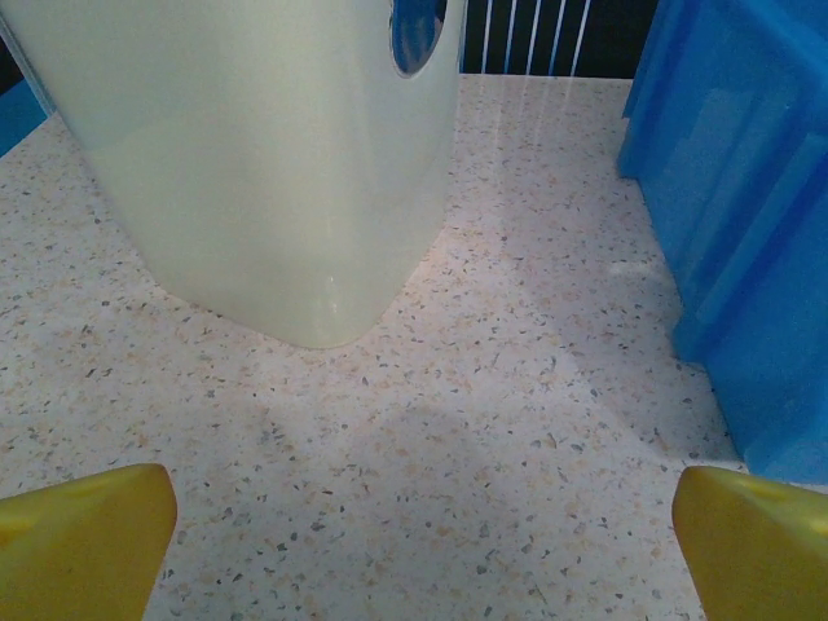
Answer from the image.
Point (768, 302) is 0.056m above the counter.
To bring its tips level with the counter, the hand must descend 0.075m.
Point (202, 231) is 0.052m above the counter.
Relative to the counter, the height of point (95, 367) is 0.000m.
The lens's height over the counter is 0.166m.
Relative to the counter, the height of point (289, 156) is 0.091m.
